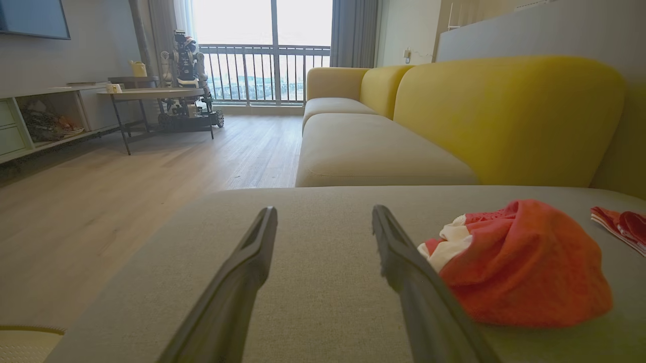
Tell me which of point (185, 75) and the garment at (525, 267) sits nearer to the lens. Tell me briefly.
The garment at (525, 267), it seems.
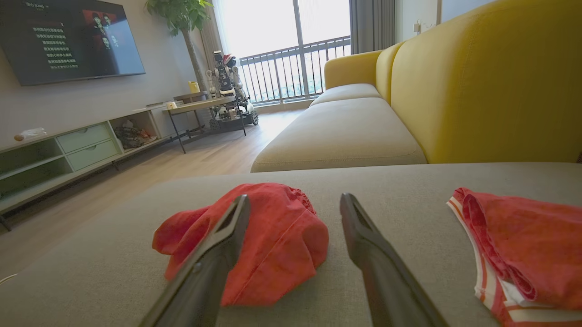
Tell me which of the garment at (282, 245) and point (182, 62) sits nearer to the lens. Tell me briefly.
The garment at (282, 245), it seems.
